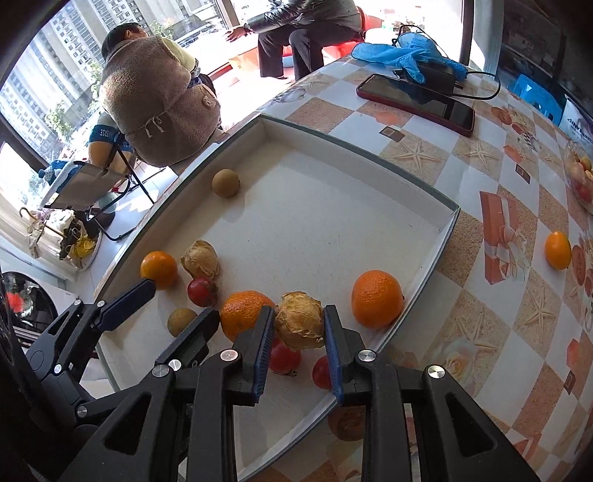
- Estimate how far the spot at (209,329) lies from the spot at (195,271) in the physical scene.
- 61 millimeters
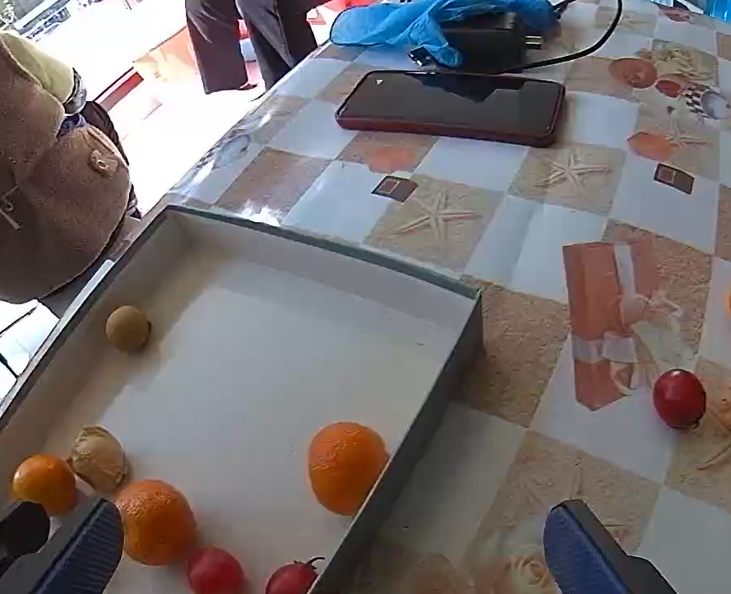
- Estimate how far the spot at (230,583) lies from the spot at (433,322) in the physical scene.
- 147 millimeters
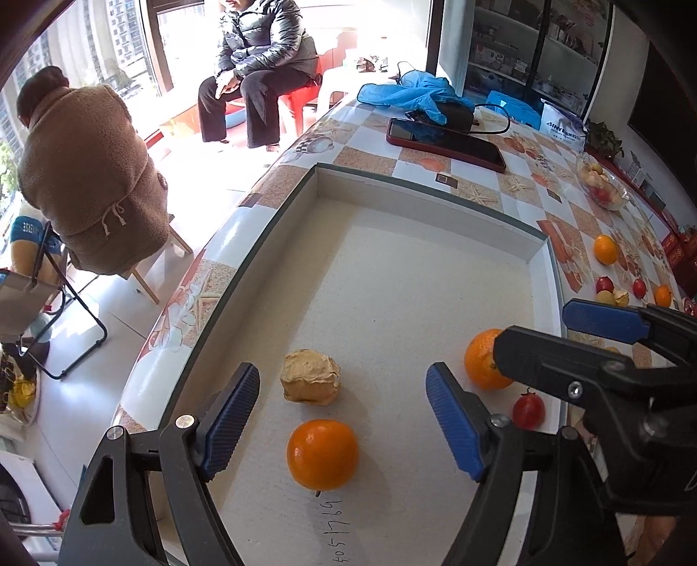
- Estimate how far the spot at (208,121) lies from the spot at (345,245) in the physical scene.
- 1415 millimeters
